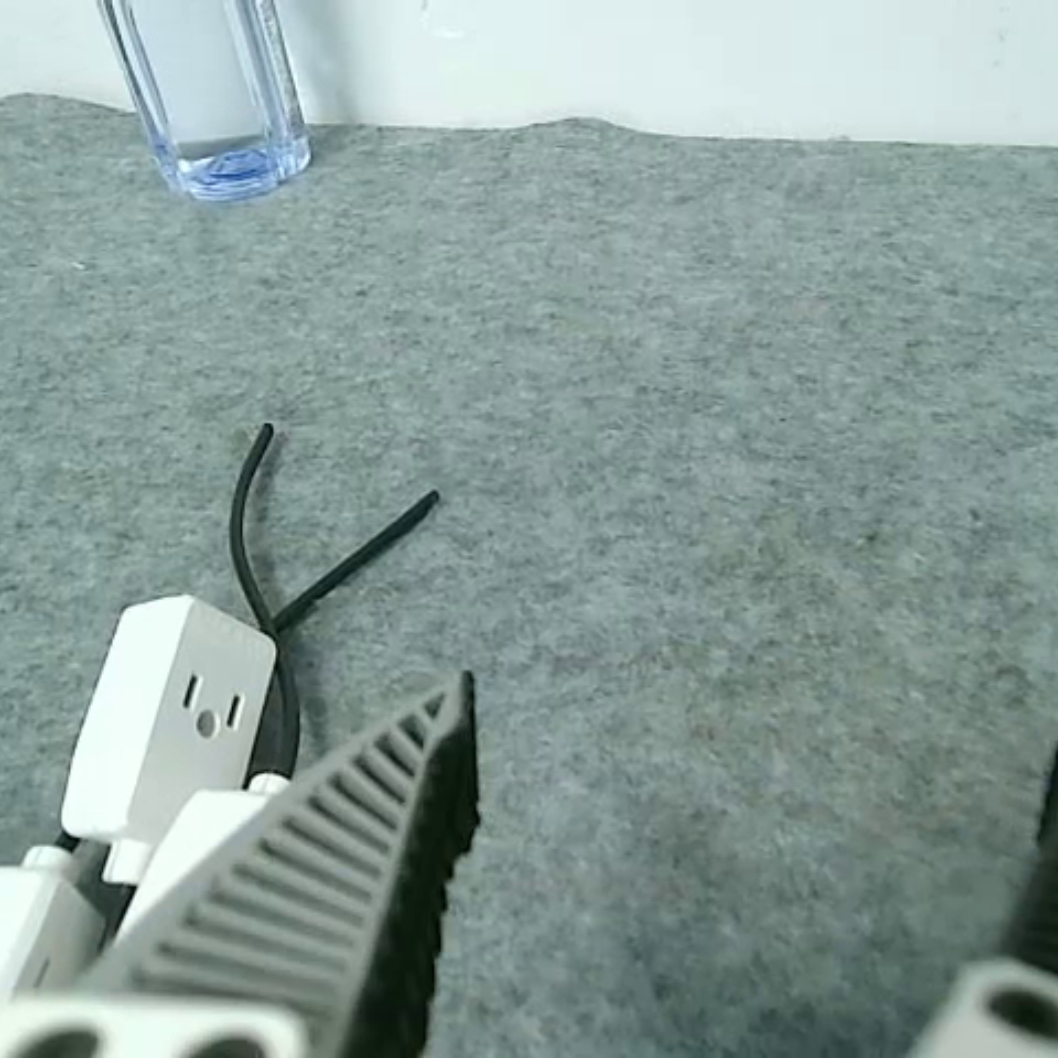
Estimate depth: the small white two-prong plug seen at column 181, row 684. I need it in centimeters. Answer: Approximately 20.7 centimeters.
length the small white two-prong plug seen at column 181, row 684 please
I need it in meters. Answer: Around 0.057 meters long.
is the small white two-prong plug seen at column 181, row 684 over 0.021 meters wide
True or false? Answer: True.
